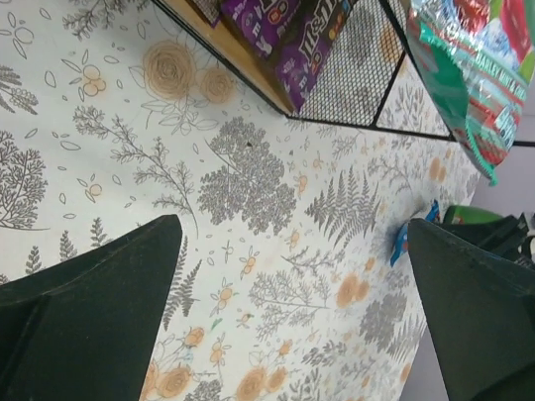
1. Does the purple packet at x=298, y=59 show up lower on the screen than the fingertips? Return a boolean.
False.
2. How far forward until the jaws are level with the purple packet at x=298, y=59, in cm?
17.8 cm forward.
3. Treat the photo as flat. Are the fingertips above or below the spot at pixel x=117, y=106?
Below.
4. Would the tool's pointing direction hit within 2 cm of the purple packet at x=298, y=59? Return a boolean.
false
